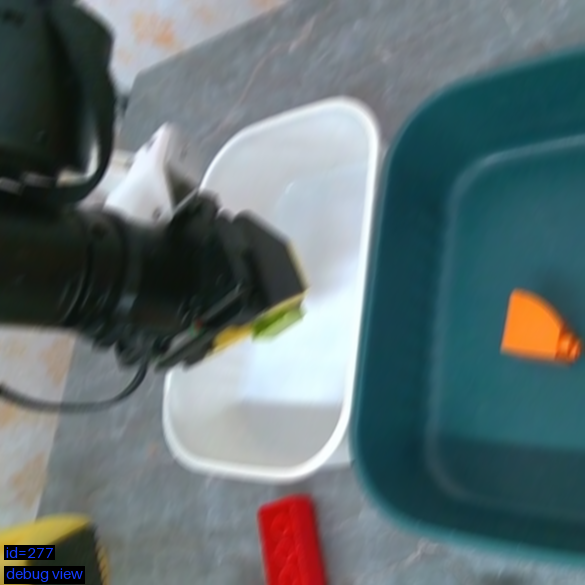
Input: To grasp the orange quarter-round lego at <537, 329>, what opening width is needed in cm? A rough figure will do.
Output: 3 cm.
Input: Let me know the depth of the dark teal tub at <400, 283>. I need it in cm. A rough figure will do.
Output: 33 cm.
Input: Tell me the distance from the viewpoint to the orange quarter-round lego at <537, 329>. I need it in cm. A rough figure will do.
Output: 28 cm.
